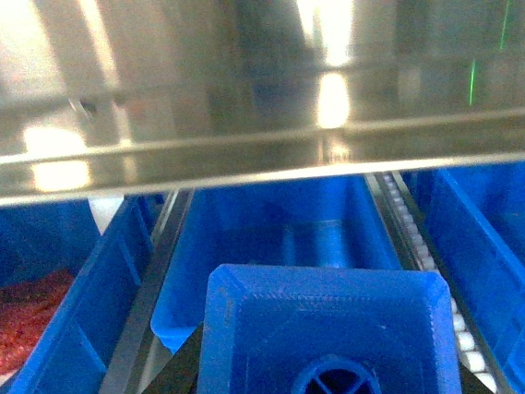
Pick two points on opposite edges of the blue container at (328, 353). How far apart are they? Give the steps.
Real size ≈ 4.4 cm
Edges: (201, 353), (455, 353)
Size in the image = 455 - 201 = 254 px
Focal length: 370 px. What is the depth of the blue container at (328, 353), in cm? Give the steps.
Depth = focal length * real size / size in the image = 370 * 4.4 / 254 = 6.4 cm
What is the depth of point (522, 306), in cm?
47.3
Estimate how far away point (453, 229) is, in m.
0.670
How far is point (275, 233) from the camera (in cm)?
86.9
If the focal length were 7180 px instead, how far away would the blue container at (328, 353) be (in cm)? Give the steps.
Depth = focal length * real size / size in the image = 7180 * 4.4 / 254 = 124.4 cm
